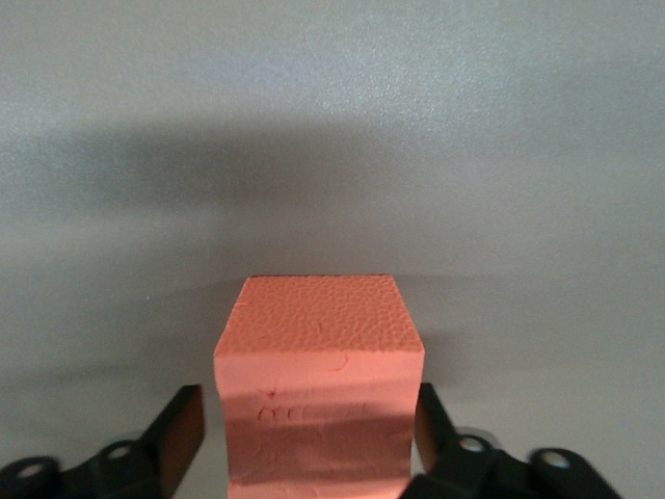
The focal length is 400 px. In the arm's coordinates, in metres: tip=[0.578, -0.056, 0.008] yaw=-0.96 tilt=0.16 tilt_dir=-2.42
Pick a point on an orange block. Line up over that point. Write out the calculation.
Orange block: at (319, 353)
Spot straight below the gripper: (308, 397)
Offset right in the image ≈ 0.005 m
Offset up in the image ≈ 0.043 m
Image right, in the arm's axes = (cos(yaw), sin(yaw)) = (cos(-0.96), sin(-0.96)) = (0.574, -0.819)
Image up, in the arm's axes = (-sin(yaw), cos(yaw)) = (0.819, 0.574)
Move = offset right × image right + offset up × image up = 0.005 × (0.574, -0.819) + 0.043 × (0.819, 0.574) = (0.038, 0.021) m
Goal = tip + move = (0.578, -0.056) + (0.038, 0.021) = (0.616, -0.035) m
Distance to move = √(0.038² + 0.021²) = 0.043 m
Lined up before moving (within 0.02 m)? 0.043 ≥ 0.02, so no
